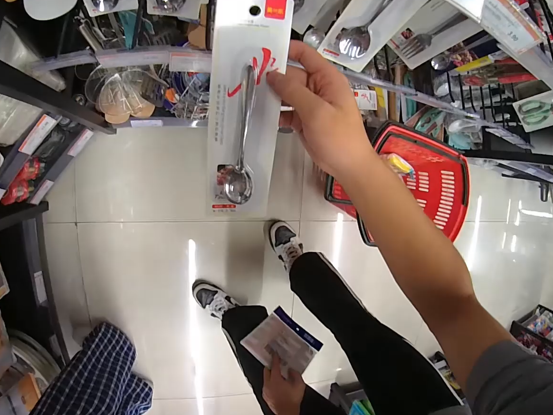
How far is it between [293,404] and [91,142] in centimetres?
92.2

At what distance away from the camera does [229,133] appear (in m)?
0.263

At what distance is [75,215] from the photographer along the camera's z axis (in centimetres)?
78.7

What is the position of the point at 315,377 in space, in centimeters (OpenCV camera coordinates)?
(18.8, 75.3, 114.1)

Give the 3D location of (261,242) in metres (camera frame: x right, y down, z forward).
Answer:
(-0.051, 0.122, 1.018)

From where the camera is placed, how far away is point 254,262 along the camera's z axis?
1.034 meters

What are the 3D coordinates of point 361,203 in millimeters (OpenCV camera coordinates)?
(84, -4, 280)

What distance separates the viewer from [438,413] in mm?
351

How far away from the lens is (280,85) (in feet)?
0.754

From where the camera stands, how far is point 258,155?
0.913ft

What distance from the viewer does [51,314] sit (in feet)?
2.287

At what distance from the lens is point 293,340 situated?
65.7cm

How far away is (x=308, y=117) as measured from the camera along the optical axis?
22.8 cm

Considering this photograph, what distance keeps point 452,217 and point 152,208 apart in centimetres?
100.7

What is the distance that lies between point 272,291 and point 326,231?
11.31 inches

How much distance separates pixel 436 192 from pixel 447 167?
0.377 feet
